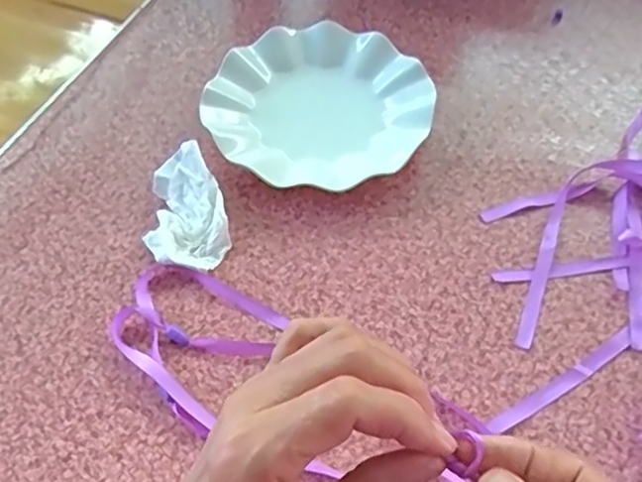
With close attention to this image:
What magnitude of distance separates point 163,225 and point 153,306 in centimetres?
6.2

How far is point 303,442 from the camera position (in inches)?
8.28

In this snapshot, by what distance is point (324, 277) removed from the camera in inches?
16.88

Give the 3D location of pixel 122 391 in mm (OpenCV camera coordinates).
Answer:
(-128, 96, 383)

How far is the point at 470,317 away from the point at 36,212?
1.093 feet

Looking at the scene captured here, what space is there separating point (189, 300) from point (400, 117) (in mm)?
224

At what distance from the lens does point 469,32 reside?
572 mm

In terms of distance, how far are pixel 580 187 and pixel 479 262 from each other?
4.23 inches

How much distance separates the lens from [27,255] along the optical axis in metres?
0.438

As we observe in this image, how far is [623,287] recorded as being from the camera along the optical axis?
0.422 metres

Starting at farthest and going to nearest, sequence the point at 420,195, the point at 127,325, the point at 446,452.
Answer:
the point at 420,195 > the point at 127,325 > the point at 446,452

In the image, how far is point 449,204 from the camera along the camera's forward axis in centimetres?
46.3

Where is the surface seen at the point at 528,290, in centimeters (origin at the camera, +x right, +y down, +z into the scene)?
(14.7, 3.5, 42.3)

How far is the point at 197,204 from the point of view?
0.446 meters

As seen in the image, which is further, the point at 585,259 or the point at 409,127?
the point at 409,127

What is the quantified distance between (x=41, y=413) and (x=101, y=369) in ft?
0.142

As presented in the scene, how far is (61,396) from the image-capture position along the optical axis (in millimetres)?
380

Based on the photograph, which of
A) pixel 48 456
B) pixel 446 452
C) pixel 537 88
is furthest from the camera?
pixel 537 88

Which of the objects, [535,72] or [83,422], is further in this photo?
[535,72]

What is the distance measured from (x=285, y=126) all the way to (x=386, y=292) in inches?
6.85

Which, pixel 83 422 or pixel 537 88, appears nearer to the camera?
pixel 83 422

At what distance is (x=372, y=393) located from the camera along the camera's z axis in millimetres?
217

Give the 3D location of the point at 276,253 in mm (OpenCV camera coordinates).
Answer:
(-33, 9, 440)
